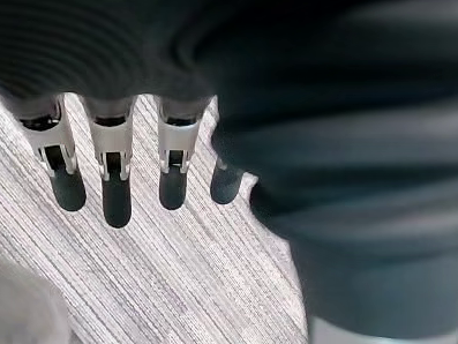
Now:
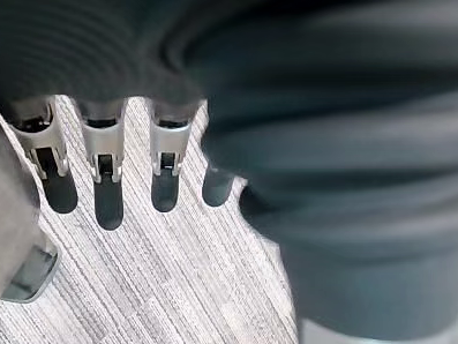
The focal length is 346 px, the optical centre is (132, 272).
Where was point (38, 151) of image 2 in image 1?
moved
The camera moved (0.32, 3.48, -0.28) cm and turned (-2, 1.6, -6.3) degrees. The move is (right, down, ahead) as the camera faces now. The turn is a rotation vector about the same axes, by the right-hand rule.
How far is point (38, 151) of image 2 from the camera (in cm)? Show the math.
Same point in image 1: it moved, so can't triangulate
Depth ≈ 12.7 cm
